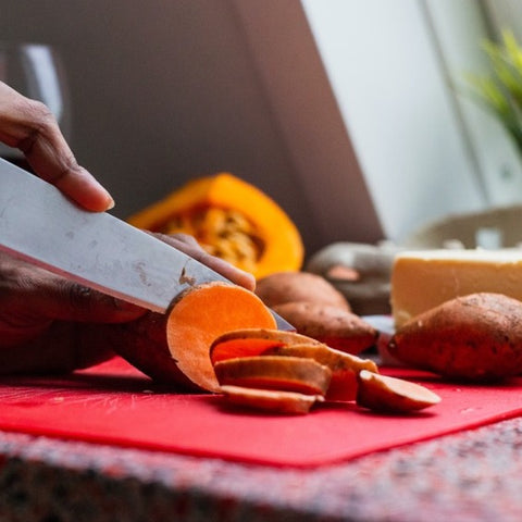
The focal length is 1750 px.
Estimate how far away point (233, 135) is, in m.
1.67
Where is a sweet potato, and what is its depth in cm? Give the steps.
Position in the image: (189, 335)
Endpoints: (128, 361), (259, 300)
Size in the image = √((259 - 128)² + (361 - 300)²) = 145 px
Physical size ≈ 8.2 cm
Distance from the camera = focal length · physical size / size in the image = 1750 · 8.2 / 145 = 99.0 cm
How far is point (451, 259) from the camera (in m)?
1.19
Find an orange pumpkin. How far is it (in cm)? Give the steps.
Position in the image: (228, 223)
Endpoints: (159, 201), (302, 249)
Size in the image = √((302 - 159)² + (249 - 201)²) = 151 px
Physical size ≈ 13.2 cm
Distance from the camera = focal length · physical size / size in the image = 1750 · 13.2 / 151 = 153.0 cm
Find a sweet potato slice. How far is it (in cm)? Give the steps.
Position in the image: (275, 374)
Endpoints: (214, 369), (331, 377)
Size in the image = √((331 - 214)² + (377 - 369)²) = 117 px
Physical size ≈ 6.0 cm
Distance from the camera = focal length · physical size / size in the image = 1750 · 6.0 / 117 = 89.7 cm
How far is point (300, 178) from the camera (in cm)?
164.9
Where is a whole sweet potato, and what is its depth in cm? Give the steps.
Position in the image: (330, 325)
Endpoints: (274, 306), (375, 342)
Size in the image = √((375 - 274)² + (342 - 306)²) = 107 px
Physical size ≈ 6.8 cm
Distance from the camera = focal length · physical size / size in the image = 1750 · 6.8 / 107 = 111.2 cm
